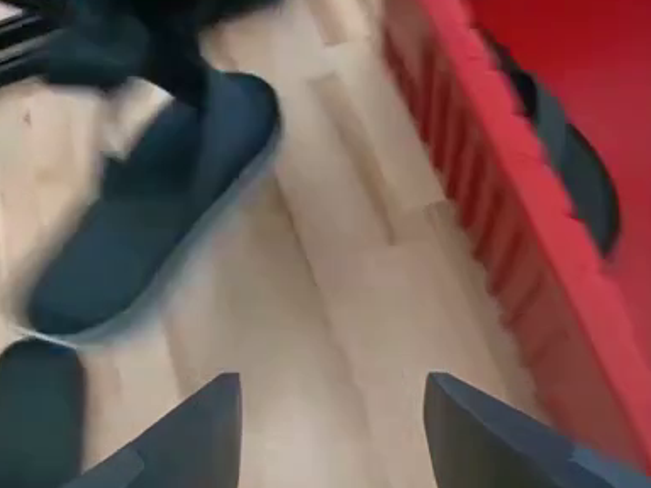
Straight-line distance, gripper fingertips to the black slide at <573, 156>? 17.0 in.
